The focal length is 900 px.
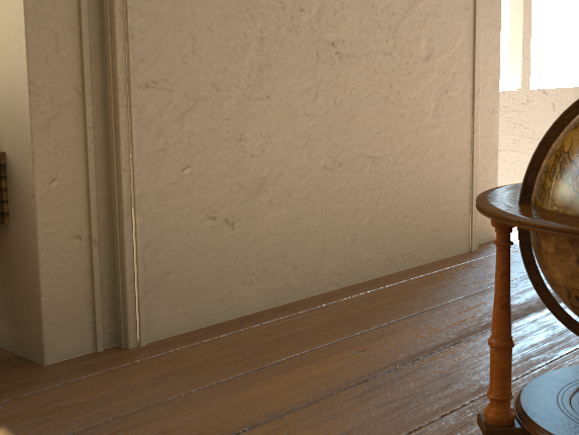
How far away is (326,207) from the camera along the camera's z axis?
562 centimetres

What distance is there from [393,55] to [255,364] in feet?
8.19

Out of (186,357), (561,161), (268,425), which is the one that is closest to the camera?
(561,161)

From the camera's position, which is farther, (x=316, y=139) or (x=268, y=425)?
(x=316, y=139)

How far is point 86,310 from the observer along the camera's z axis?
459 cm

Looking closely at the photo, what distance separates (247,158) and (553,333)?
1948 mm

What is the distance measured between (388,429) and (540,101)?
20.9 ft

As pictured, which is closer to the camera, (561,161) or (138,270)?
(561,161)

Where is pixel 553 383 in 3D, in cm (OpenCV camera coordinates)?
(101, 64, 339)

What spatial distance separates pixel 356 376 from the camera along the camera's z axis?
13.8 feet

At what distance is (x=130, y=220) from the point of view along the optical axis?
15.1 ft

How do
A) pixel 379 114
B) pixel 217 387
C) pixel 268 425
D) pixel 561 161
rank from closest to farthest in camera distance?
1. pixel 561 161
2. pixel 268 425
3. pixel 217 387
4. pixel 379 114

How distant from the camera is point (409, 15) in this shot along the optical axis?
235 inches

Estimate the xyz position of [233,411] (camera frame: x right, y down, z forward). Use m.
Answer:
(-0.23, 0.82, 3.83)

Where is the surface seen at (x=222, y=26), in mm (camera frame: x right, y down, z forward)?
(-360, -1035, 4870)

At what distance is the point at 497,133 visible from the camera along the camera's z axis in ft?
23.2

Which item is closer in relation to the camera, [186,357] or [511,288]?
[186,357]

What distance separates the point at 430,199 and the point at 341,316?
5.13 feet

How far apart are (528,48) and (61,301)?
610cm

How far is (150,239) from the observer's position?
185 inches

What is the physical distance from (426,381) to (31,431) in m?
1.72

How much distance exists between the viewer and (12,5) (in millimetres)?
4235

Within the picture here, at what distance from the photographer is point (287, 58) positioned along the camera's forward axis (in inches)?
206
